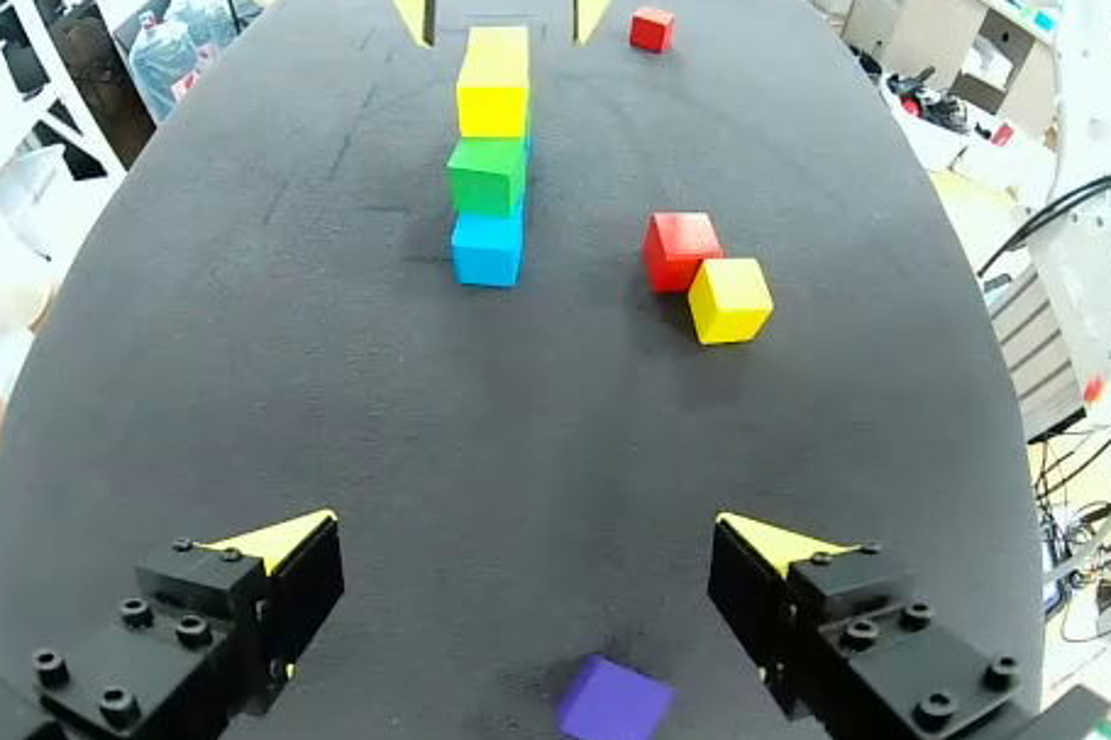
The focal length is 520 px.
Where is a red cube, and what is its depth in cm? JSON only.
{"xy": [682, 238], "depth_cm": 24.1}
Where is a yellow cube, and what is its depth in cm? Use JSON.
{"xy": [731, 299], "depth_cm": 22.2}
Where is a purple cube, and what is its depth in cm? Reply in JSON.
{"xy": [611, 707], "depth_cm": 13.9}
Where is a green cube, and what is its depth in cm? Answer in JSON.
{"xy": [487, 169], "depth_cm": 22.3}
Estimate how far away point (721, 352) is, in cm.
24.2
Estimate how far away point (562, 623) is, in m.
0.180
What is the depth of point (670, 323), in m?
0.251
